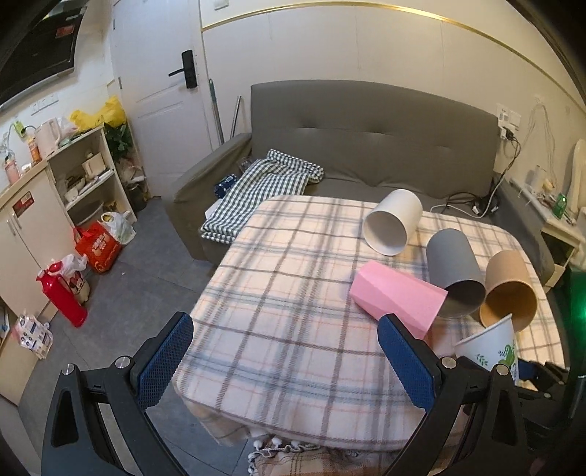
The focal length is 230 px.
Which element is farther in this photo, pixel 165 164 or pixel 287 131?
pixel 165 164

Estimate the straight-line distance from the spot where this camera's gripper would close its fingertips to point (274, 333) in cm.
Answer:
11.4

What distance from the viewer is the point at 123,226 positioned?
4.033ft

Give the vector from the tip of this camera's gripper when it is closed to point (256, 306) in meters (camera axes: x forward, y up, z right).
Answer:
(0.127, -0.030, -0.033)

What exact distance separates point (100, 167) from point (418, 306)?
1.805 meters

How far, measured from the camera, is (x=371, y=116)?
74.8 centimetres

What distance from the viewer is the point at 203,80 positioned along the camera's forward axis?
931 millimetres

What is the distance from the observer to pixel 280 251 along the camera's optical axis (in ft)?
1.070

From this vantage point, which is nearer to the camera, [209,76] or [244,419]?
[244,419]

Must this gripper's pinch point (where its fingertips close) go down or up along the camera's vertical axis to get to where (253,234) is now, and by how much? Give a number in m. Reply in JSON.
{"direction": "up", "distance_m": 0.061}

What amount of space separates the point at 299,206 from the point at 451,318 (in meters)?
0.316

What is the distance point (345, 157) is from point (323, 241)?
69.4cm

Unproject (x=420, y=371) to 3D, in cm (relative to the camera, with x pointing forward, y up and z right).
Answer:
(6.3, -4.4, 5.0)

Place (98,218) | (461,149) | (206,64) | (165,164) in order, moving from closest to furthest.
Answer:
(461,149)
(206,64)
(98,218)
(165,164)

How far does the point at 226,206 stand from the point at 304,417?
0.707 m

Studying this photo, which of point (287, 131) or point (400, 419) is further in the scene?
point (287, 131)

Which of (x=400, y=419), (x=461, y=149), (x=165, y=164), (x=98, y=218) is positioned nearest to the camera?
(x=400, y=419)

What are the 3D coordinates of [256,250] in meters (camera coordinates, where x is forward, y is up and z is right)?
(0.331, 0.000, -0.041)

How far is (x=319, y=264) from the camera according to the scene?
0.990 feet

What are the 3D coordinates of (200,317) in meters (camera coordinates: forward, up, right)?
(0.248, -0.079, -0.100)

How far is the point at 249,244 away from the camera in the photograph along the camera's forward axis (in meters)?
0.341

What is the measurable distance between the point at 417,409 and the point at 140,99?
1.939 meters

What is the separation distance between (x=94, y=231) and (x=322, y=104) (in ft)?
4.590

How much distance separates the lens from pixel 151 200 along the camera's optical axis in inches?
66.54

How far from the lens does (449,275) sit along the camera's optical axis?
0.640 ft

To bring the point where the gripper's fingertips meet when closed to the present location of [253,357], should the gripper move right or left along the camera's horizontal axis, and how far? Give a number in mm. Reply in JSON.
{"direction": "left", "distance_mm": 31}

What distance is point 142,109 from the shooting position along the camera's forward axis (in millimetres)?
1140
